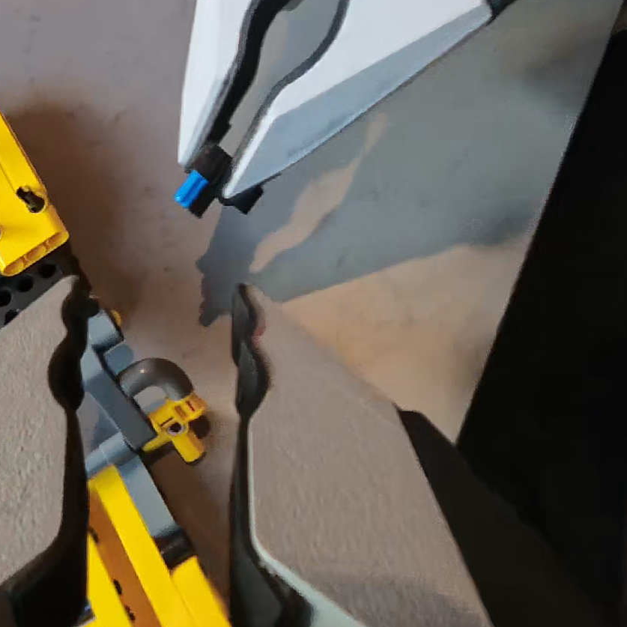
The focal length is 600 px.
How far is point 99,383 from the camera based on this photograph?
153 mm

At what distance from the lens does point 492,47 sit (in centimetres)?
22.5

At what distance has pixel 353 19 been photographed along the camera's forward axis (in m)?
0.131

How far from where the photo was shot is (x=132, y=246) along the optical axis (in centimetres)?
20.3

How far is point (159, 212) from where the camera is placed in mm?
207

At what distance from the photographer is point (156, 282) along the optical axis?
19.9 centimetres

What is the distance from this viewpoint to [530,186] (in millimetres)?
211

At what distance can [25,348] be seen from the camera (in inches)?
3.82
